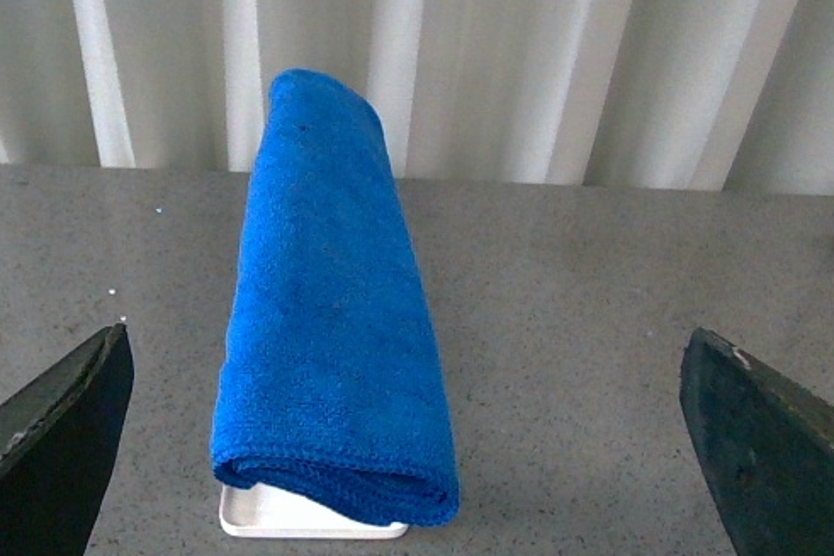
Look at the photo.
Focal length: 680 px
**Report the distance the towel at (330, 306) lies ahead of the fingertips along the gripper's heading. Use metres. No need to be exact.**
0.19 metres.

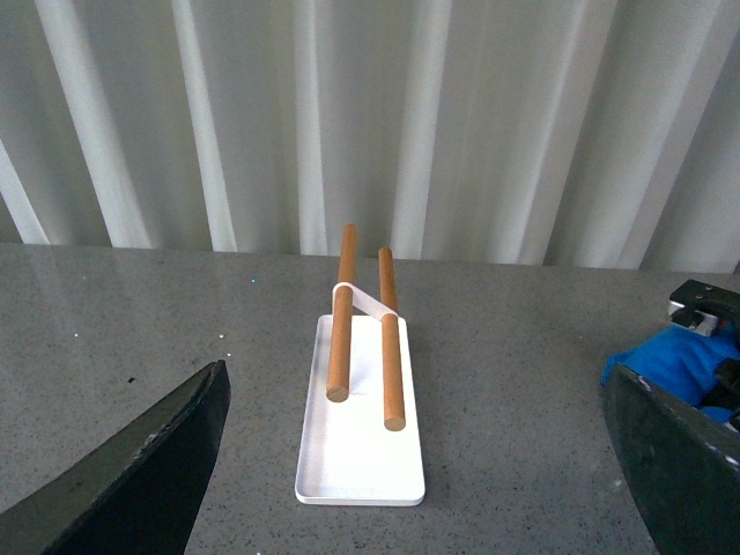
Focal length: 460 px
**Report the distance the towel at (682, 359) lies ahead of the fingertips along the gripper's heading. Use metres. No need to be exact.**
0.24 metres.

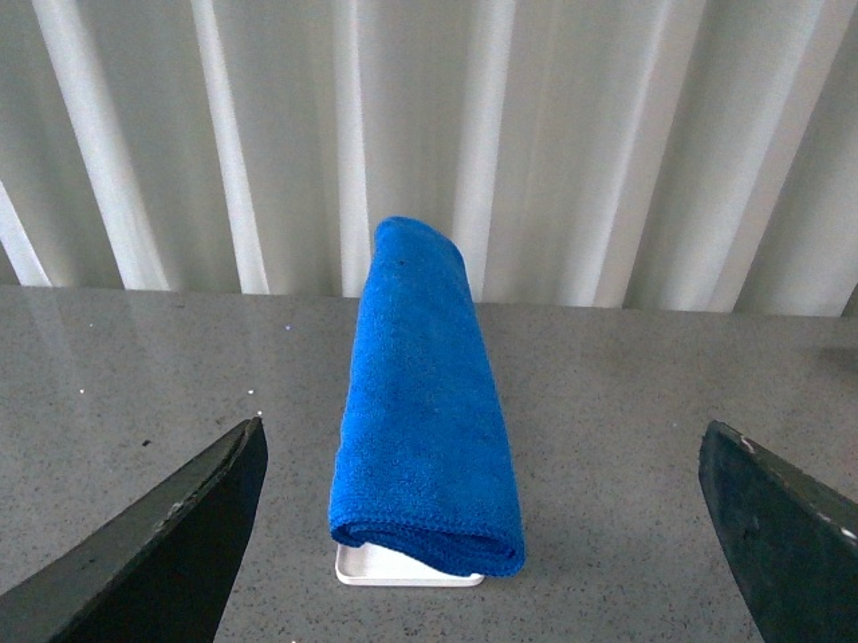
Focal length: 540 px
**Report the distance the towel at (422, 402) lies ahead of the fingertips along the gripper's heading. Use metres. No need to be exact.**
0.19 metres.

